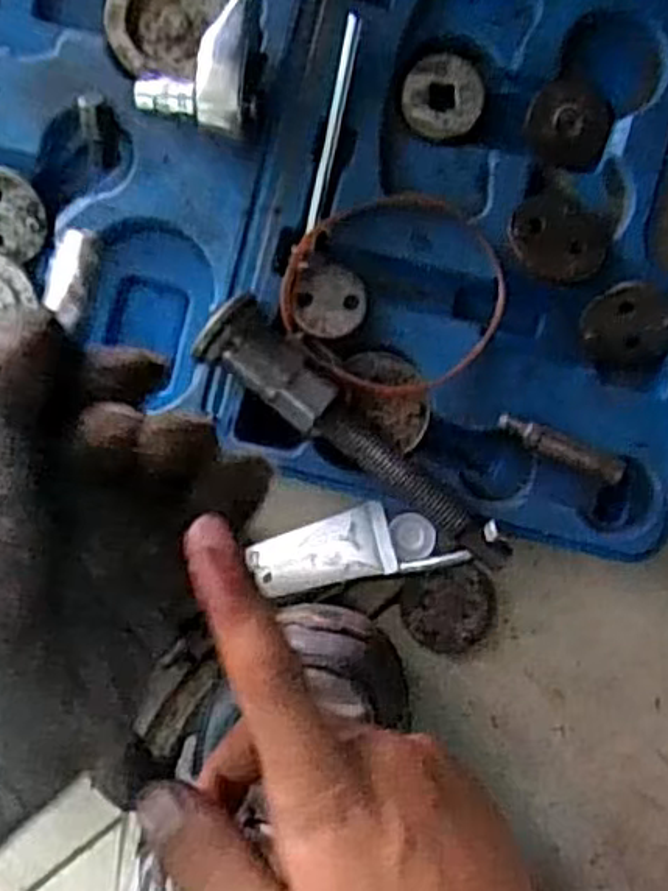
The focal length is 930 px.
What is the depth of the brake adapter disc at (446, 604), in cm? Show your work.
Endpoints: (398, 610), (496, 610)
Actual size ≈ 4.4 cm
Size in the image = 496 - 398 = 98 px
Depth = focal length * actual size / size in the image = 930 * 4.4 / 98 = 41.8 cm
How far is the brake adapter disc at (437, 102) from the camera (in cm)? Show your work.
Endpoints: (442, 51), (442, 142)
Actual size ≈ 3.7 cm
Size in the image = 142 - 51 = 91 px
Depth = focal length * actual size / size in the image = 930 * 3.7 / 91 = 37.8 cm
